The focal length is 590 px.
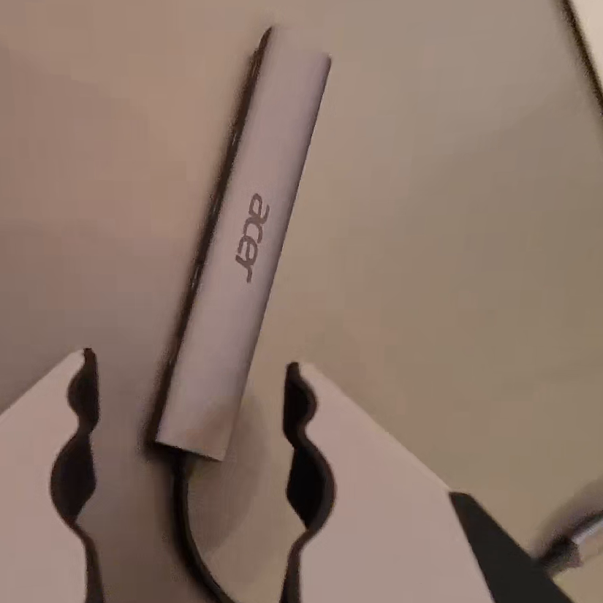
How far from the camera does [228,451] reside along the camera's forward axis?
0.16 m

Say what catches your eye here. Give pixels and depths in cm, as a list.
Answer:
- hub (256,236): 16.8 cm
- grey plug (598,532): 20.2 cm

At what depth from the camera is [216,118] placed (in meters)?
0.18

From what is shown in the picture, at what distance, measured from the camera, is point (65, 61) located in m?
0.16

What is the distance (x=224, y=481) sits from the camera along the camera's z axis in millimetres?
155

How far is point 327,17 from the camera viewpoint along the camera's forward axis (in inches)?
8.09

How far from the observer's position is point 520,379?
0.21 meters

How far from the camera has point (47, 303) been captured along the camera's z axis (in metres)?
0.14
